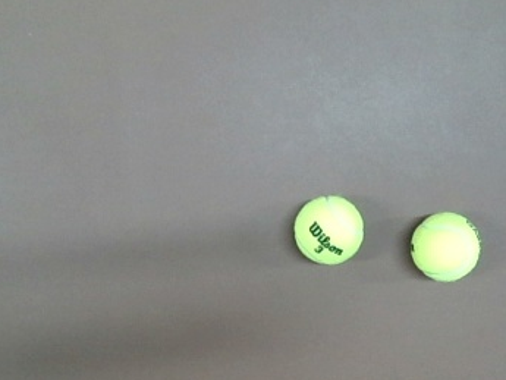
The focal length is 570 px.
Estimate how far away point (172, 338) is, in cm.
61.4
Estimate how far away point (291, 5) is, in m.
0.55
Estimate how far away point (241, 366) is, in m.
0.62
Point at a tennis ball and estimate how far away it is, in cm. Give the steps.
Location: (329, 225)
Opposite edges: (329, 195), (329, 264)
Span in the image = 264 − 195 = 69 px
Physical span ≈ 6.6 cm
Depth = focal length × physical span ÷ span in the image = 570 × 6.6 ÷ 69 = 54.5 cm
